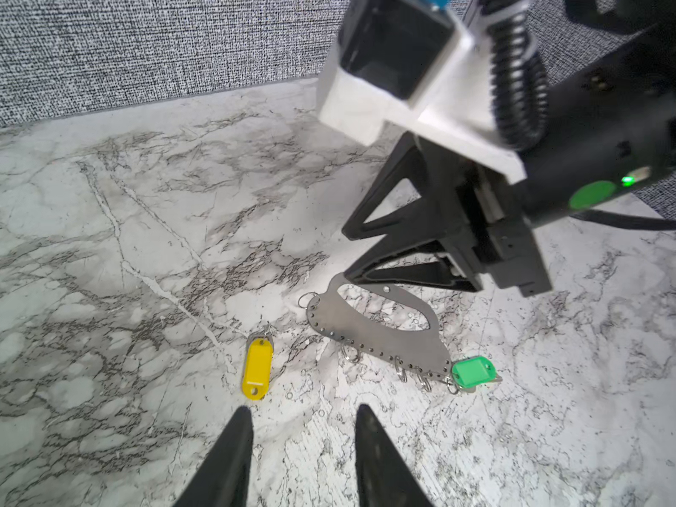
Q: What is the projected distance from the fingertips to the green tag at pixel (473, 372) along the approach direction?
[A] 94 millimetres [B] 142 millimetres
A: [B]
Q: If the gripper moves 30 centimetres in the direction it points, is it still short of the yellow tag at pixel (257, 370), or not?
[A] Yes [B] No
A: [B]
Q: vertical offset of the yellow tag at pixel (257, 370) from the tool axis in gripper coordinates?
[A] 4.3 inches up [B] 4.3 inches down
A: [B]
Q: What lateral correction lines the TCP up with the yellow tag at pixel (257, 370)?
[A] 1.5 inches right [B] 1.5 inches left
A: [B]
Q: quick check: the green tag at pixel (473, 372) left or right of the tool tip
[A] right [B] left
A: [A]
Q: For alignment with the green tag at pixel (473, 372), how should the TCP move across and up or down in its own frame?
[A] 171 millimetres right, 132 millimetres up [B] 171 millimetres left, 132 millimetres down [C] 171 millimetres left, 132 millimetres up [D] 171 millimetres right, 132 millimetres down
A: [D]
